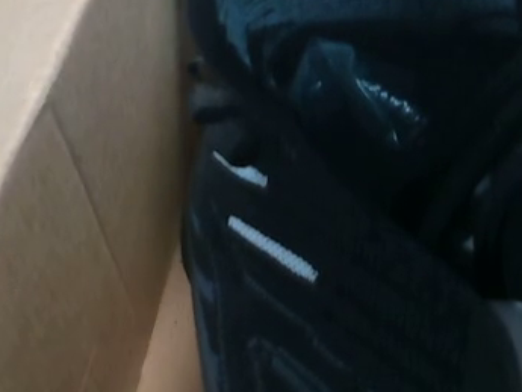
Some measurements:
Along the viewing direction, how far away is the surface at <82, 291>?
It's roughly 0.250 metres from the lens.
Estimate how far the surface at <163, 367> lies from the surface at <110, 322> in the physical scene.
About 0.039 metres.
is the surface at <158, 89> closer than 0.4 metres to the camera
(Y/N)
Y
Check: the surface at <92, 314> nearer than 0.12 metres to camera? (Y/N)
N
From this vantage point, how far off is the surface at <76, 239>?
About 0.245 metres from the camera.
